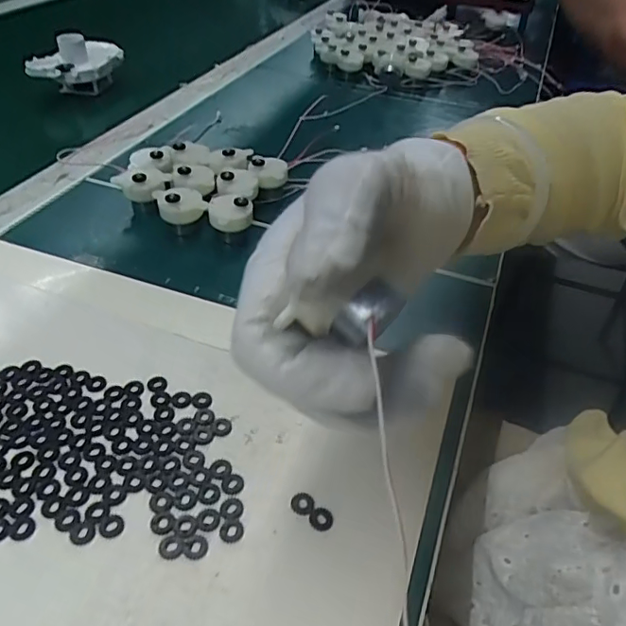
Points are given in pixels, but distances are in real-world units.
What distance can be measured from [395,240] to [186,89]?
0.498m

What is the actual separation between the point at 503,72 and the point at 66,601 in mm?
699

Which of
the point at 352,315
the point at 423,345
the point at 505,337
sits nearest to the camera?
the point at 352,315

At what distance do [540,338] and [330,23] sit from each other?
71.6 cm

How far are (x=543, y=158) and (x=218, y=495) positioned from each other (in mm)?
232

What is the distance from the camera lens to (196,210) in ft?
1.254

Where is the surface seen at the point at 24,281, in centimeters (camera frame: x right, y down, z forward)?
(-19.2, -2.1, 35.6)

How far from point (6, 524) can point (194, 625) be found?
9.7 cm

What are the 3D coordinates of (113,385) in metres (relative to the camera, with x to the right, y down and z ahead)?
(-0.109, 0.040, 0.292)

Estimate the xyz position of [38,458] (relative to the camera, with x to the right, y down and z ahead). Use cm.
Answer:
(-13.3, 7.0, 25.8)

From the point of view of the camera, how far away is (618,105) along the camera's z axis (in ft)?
1.059

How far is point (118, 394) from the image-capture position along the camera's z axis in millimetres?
287

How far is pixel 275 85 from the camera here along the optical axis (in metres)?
0.605

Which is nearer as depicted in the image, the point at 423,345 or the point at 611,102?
the point at 423,345

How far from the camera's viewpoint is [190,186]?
1.323 feet

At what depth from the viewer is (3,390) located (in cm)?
28.7

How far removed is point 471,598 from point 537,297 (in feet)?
2.542

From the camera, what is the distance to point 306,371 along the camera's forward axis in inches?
6.23

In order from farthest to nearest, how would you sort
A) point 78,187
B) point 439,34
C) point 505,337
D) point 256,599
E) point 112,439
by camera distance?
point 505,337
point 439,34
point 78,187
point 112,439
point 256,599

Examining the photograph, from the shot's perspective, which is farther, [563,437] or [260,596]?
[563,437]

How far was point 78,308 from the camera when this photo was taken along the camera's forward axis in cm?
33.8

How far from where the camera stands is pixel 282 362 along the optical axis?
0.160m
